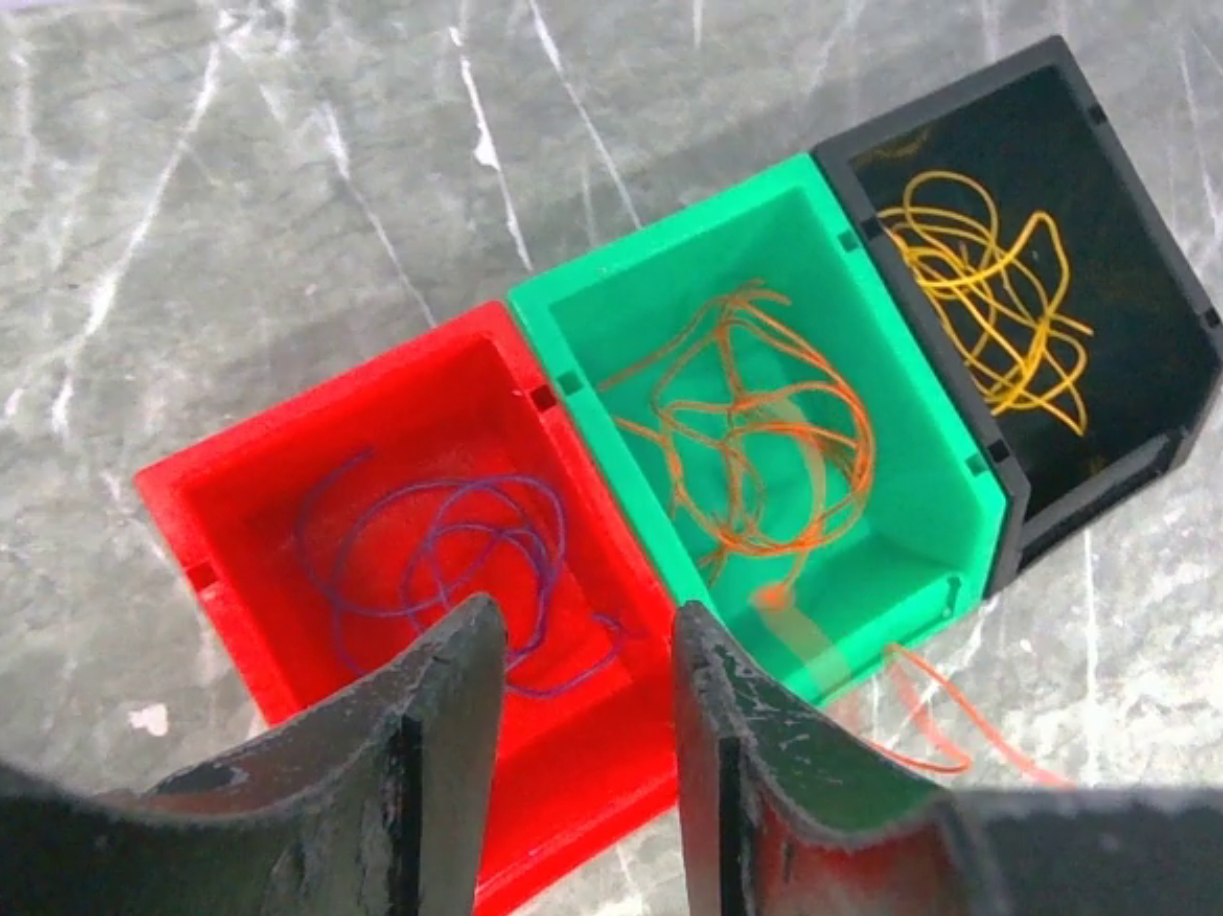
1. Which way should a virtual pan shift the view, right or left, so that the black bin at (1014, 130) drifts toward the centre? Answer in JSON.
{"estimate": "right"}
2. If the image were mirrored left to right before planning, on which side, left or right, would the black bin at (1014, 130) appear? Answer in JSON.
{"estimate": "left"}
